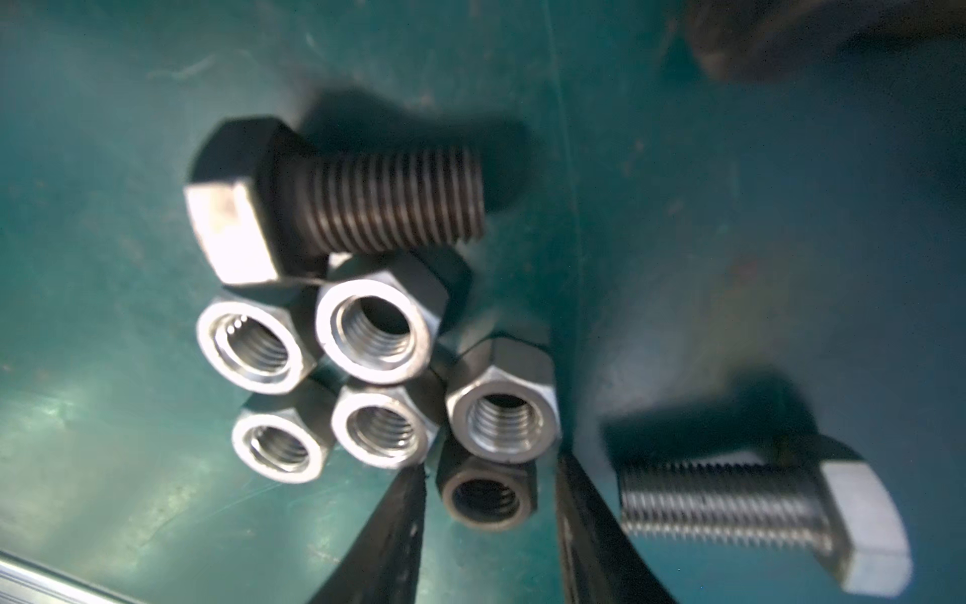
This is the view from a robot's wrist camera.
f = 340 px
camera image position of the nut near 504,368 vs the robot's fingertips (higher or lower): higher
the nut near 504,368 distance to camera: 6.9 cm
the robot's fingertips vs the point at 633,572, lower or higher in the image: higher
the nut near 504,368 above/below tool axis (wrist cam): 4.4 cm up
